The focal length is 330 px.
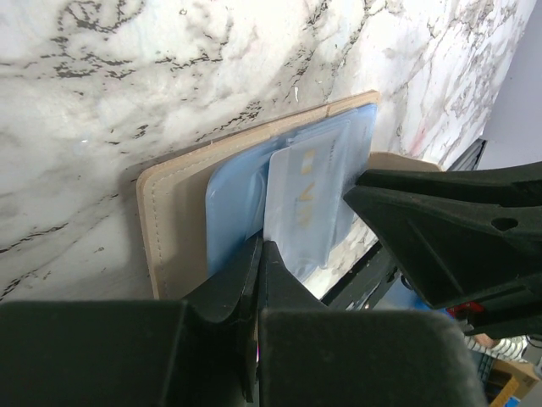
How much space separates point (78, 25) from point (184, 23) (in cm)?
2.7

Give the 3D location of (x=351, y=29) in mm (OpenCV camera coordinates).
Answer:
(36, -81, 150)

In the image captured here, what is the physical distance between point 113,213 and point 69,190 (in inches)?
0.57

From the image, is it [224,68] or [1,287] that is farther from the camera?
[224,68]

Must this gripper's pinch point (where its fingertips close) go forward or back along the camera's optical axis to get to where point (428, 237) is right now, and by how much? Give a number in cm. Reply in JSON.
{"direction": "forward", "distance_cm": 2.2}

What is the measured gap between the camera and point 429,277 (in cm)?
18.2

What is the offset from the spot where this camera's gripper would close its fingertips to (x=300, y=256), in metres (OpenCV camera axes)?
(0.021, 0.008, 0.033)

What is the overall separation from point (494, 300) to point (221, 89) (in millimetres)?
164

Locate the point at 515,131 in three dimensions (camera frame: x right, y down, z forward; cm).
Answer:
(46.9, -14.6, 63.5)

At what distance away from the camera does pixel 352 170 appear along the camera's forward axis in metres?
0.192

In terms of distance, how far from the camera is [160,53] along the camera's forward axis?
0.087m

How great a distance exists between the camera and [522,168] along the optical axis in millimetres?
168

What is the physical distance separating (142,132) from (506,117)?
744 mm

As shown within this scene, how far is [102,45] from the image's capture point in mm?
75

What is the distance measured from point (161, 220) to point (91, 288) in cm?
2.9

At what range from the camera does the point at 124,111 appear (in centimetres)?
8.5

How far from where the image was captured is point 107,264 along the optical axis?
100 millimetres

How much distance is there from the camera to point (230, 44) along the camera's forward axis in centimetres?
10.3

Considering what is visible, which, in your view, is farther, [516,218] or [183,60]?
[516,218]

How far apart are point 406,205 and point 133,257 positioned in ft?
0.431

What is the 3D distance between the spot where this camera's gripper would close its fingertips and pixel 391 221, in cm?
7.9

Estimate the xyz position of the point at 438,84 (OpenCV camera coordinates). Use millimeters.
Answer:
(145, -108, 289)

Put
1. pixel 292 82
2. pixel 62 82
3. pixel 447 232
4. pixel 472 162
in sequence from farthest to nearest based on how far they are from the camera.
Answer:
pixel 472 162 → pixel 447 232 → pixel 292 82 → pixel 62 82

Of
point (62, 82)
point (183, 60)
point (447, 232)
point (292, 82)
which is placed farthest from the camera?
point (447, 232)

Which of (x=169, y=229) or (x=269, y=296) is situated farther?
(x=169, y=229)

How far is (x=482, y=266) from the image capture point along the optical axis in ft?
0.520

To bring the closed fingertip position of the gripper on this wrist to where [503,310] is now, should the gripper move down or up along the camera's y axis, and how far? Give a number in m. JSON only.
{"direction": "down", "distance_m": 0.033}
